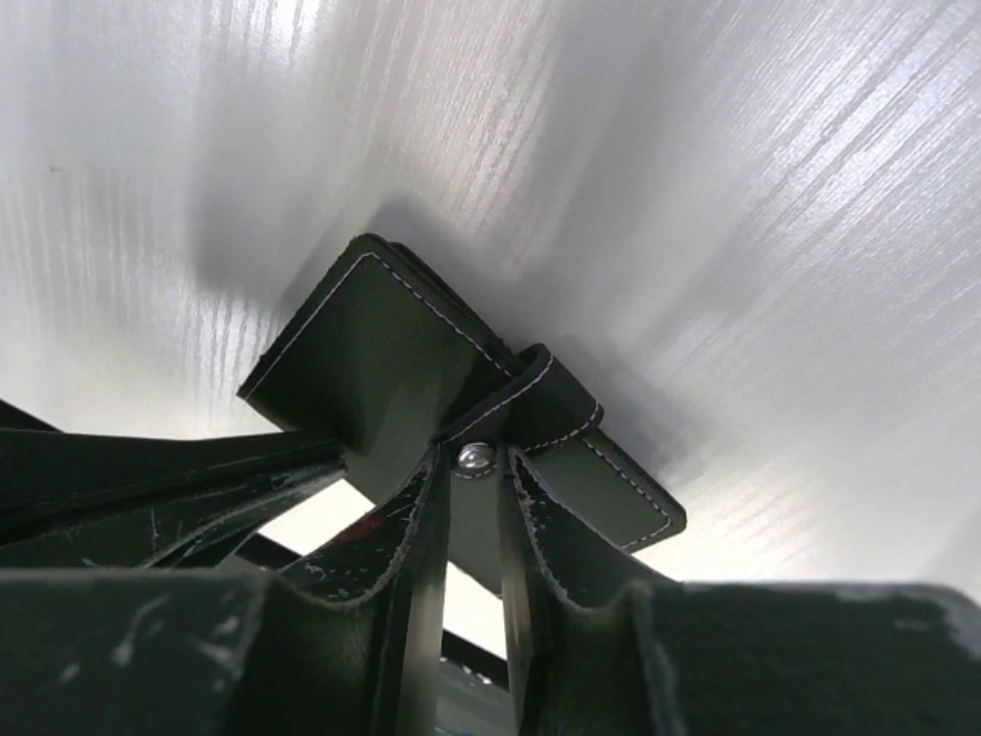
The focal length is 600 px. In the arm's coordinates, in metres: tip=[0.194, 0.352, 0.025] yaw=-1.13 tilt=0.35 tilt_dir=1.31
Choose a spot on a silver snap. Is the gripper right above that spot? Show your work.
Silver snap: at (477, 454)
Going straight down, the gripper lands at: (475, 454)
Error right in the picture ≈ 0.002 m
Error up in the picture ≈ 0.001 m
Picture right, in the arm's axes = (cos(yaw), sin(yaw)) = (cos(-1.13), sin(-1.13)) = (0.427, -0.904)
Picture up, in the arm's axes = (-sin(yaw), cos(yaw)) = (0.904, 0.427)
Move = error right × picture right + error up × picture up = 0.002 × (0.427, -0.904) + 0.001 × (0.904, 0.427) = (0.002, -0.001) m
Target = tip + move = (0.194, 0.352) + (0.002, -0.001) = (0.196, 0.351) m
Distance to move = √(0.002² + (-0.001)²) = 0.002 m
Lined up (within 0.02 m)? 0.002 < 0.02, so yes
